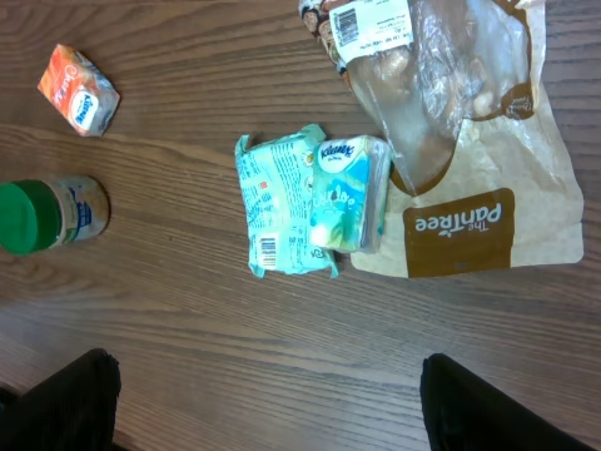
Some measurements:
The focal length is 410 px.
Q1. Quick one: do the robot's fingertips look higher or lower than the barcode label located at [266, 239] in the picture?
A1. lower

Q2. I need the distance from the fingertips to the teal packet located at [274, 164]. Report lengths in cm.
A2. 22.4 cm

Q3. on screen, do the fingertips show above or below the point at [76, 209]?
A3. below

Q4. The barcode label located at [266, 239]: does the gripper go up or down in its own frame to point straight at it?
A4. down

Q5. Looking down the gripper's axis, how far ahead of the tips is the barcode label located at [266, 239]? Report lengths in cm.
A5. 22.7 cm

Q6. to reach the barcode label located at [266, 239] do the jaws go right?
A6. no

